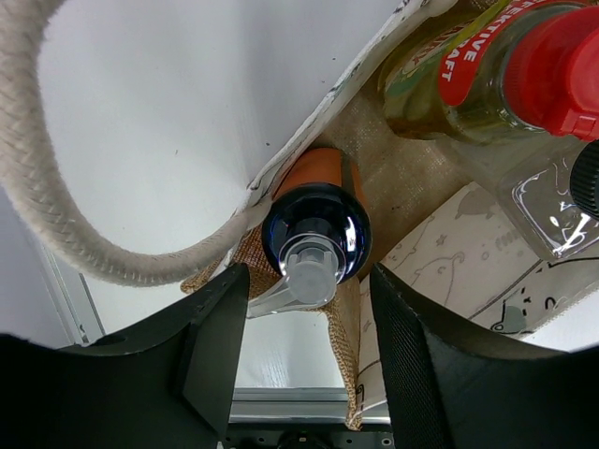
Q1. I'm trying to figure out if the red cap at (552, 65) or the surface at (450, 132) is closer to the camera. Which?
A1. the red cap at (552, 65)

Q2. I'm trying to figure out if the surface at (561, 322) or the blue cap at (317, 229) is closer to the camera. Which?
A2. the blue cap at (317, 229)

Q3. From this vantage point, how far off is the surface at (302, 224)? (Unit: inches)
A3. approximately 6.3 inches

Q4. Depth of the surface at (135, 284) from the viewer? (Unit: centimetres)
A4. approximately 9.7 centimetres

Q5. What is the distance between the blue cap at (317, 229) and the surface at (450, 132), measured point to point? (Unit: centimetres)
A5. approximately 6.5 centimetres

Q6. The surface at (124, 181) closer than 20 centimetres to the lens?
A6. no

